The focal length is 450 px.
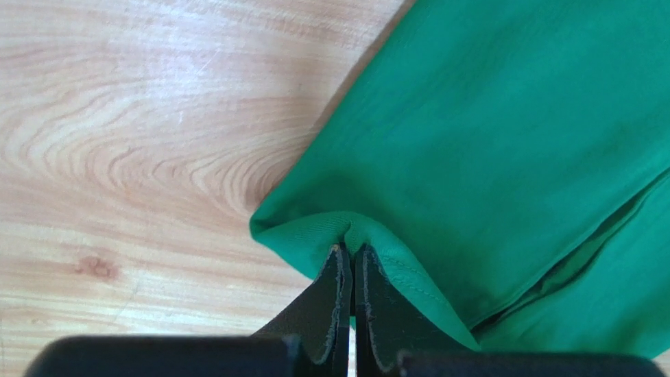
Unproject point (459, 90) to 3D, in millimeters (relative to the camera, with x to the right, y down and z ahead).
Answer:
(48, -37, 169)

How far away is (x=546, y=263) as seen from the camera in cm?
21.2

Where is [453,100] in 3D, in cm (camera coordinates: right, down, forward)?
(4.6, -3.4, 17.1)

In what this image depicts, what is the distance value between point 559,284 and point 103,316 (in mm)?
221

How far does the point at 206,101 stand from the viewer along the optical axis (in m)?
0.165

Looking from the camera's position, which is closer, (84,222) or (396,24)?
(396,24)

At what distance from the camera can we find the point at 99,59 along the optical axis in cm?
15.5

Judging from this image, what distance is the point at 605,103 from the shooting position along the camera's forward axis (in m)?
0.177

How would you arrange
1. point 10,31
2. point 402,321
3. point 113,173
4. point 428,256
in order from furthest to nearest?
point 428,256, point 113,173, point 10,31, point 402,321

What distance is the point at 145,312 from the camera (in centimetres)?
20.8

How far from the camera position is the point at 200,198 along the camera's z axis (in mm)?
183

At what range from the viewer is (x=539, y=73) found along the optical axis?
0.169 meters

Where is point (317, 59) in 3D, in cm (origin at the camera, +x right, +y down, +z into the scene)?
(-0.6, -4.6, 16.1)

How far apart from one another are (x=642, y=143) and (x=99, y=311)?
0.252 m

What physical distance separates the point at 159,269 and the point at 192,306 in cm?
2.5

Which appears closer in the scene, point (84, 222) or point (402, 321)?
point (402, 321)

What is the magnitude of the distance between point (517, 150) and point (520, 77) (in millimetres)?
31

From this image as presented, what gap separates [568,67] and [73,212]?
0.204m

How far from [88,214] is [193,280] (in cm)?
5.1

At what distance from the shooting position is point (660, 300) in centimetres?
23.2

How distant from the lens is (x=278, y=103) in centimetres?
16.7

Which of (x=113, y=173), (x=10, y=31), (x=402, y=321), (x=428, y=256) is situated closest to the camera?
(x=402, y=321)
